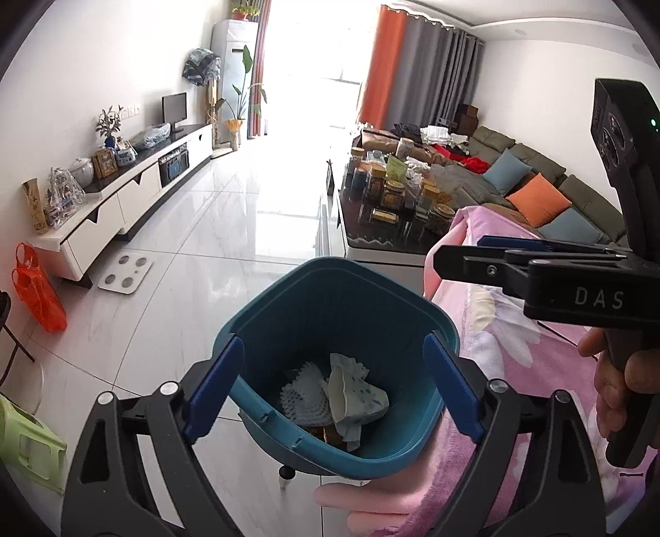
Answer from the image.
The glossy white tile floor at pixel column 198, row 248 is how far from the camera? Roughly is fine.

1.3m.

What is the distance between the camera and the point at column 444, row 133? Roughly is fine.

2.4m.

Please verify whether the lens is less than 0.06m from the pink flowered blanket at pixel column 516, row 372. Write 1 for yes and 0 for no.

0

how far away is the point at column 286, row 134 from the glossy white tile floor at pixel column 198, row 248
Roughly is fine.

2.9m.

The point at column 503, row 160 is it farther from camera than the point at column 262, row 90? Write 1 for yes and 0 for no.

0

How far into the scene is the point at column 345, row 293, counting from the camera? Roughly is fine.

0.3m.

